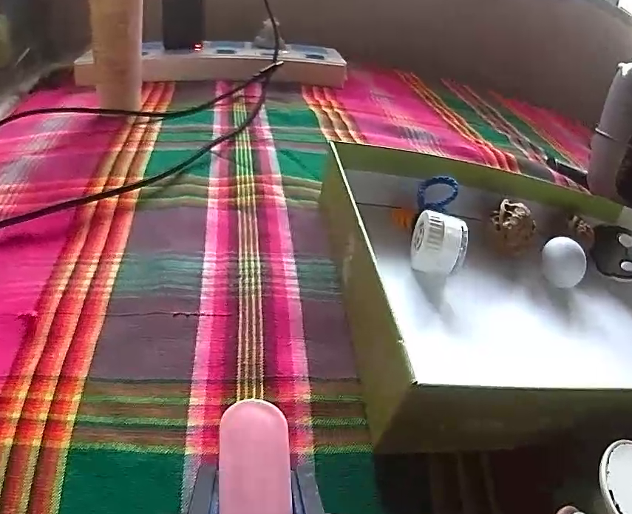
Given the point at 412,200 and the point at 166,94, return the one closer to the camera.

point at 412,200

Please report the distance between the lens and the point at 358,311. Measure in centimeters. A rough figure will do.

16

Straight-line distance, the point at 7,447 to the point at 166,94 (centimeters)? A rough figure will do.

33

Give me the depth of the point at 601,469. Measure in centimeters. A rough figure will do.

11

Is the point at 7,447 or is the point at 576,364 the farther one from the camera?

point at 576,364

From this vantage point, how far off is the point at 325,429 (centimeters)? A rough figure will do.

14

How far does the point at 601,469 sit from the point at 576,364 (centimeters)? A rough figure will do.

8

